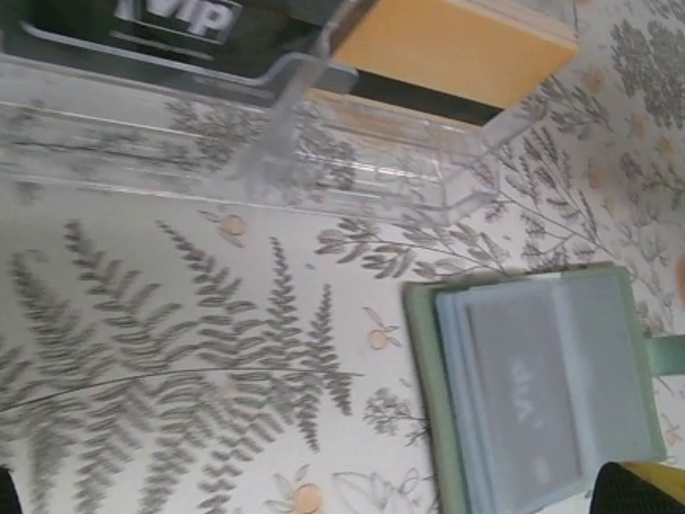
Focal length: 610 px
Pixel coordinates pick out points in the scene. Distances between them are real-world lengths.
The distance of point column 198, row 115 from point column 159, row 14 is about 2.2 inches.
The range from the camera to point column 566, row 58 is 8.9 inches.
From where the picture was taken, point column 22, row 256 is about 6.8 inches away.
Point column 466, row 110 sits 9.6 inches from the camera.
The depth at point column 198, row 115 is 8.6 inches.
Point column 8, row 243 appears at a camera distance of 6.8 inches.
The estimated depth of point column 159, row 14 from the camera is 6.5 inches.
